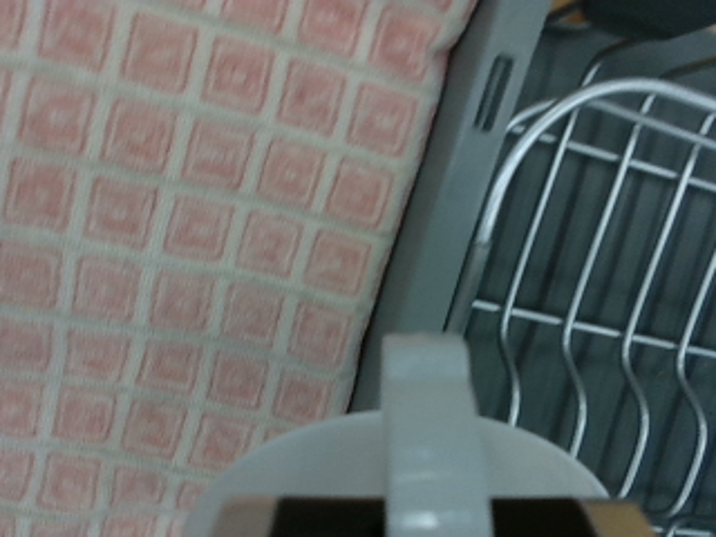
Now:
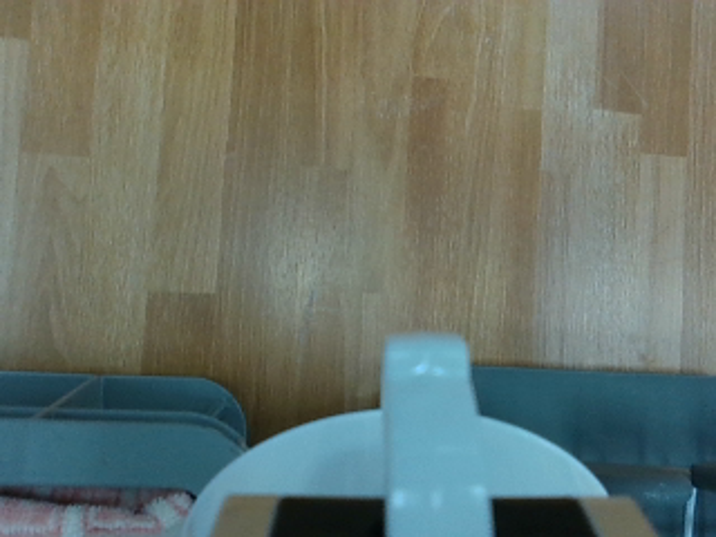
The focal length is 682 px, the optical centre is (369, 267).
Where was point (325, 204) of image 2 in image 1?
out of view
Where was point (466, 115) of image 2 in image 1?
out of view
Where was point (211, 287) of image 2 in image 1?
out of view
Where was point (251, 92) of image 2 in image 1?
out of view
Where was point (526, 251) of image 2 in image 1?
out of view
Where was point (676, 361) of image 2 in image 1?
out of view
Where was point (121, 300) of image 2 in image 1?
out of view
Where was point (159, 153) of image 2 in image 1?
out of view
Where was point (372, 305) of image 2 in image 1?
out of view
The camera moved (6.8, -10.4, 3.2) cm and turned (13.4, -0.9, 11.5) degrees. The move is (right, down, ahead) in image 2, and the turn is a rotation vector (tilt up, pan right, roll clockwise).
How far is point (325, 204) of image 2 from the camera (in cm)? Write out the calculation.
Match in image 1: out of view, so can't triangulate
Depth ≈ 30.5 cm
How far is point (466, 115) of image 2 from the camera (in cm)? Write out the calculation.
Match in image 1: out of view, so can't triangulate
Depth ≈ 32.3 cm
